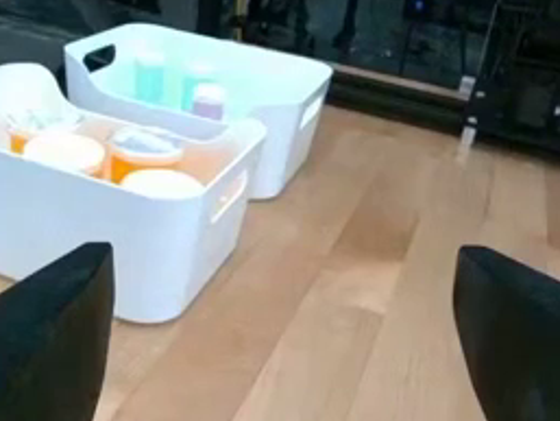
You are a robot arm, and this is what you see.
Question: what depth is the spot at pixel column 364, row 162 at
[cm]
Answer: 62.9 centimetres.

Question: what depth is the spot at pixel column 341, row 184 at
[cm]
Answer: 58.0 centimetres.

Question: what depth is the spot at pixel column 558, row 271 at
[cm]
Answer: 50.6 centimetres.

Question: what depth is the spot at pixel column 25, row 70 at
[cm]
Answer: 48.0 centimetres.

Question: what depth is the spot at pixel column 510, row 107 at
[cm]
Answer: 70.8 centimetres.

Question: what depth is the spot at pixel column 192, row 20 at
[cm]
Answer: 215.6 centimetres.

